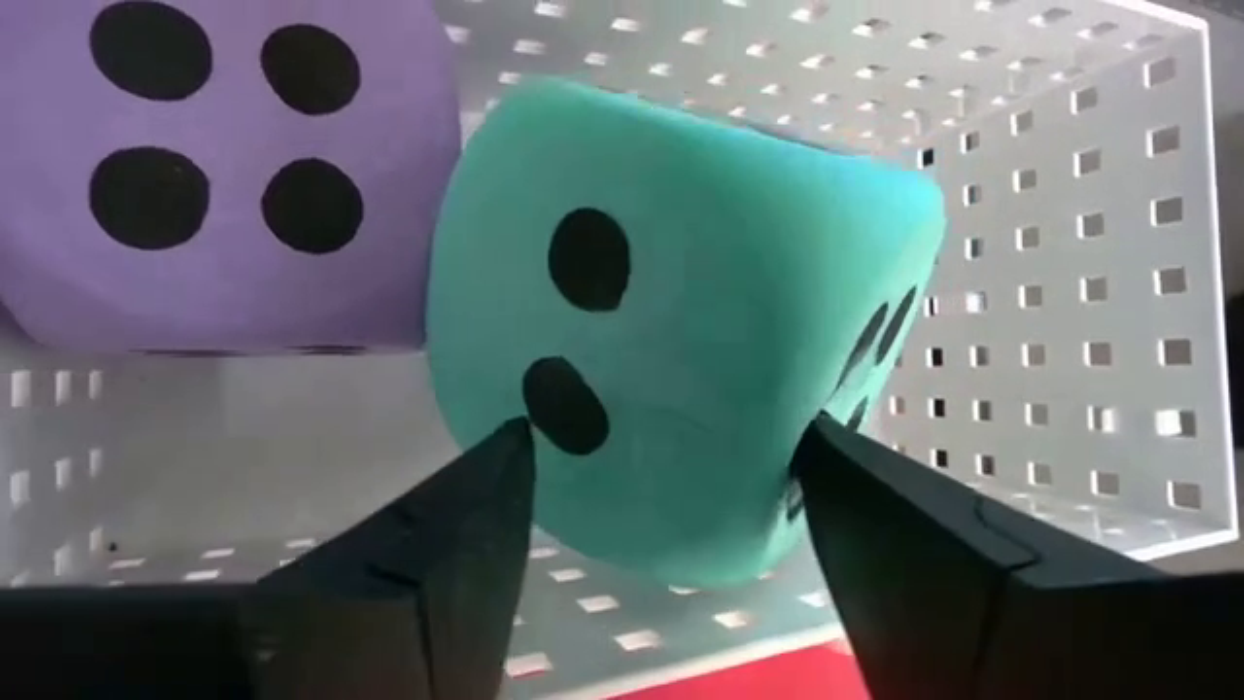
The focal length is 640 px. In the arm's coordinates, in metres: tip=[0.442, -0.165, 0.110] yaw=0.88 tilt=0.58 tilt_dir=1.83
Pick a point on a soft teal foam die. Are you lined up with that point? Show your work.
Soft teal foam die: at (679, 360)
Spot straight below the gripper: (682, 456)
Gap right in the image ≈ -0.009 m
Gap up in the image ≈ 0.015 m
Image right, in the arm's axes = (cos(yaw), sin(yaw)) = (cos(0.88), sin(0.88)) = (0.637, 0.771)
Image up, in the arm's axes = (-sin(yaw), cos(yaw)) = (-0.771, 0.637)
Move = gap right · image right + gap up · image up = -0.009 · (0.637, 0.771) + 0.015 · (-0.771, 0.637) = (-0.017, 0.003) m
New position = tip + move = (0.442, -0.165) + (-0.017, 0.003) = (0.425, -0.162) m
Distance to move = √((-0.017)² + 0.003²) = 0.017 m
Lined up (within 0.02 m)? 0.017 < 0.02, so yes
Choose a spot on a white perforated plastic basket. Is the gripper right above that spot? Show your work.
White perforated plastic basket: at (1011, 253)
Spot straight below the gripper: (682, 456)
Gap right in the image ≈ 0.154 m
Gap up in the image ≈ 0.061 m
Image right, in the arm's axes = (cos(yaw), sin(yaw)) = (cos(0.88), sin(0.88)) = (0.637, 0.771)
Image up, in the arm's axes = (-sin(yaw), cos(yaw)) = (-0.771, 0.637)
Move = gap right · image right + gap up · image up = 0.154 · (0.637, 0.771) + 0.061 · (-0.771, 0.637) = (0.051, 0.158) m
New position = tip + move = (0.442, -0.165) + (0.051, 0.158) = (0.493, -0.007) m
Distance to move = √(0.051² + 0.158²) = 0.166 m
Lined up (within 0.02 m)? 0.166 ≥ 0.02, so no
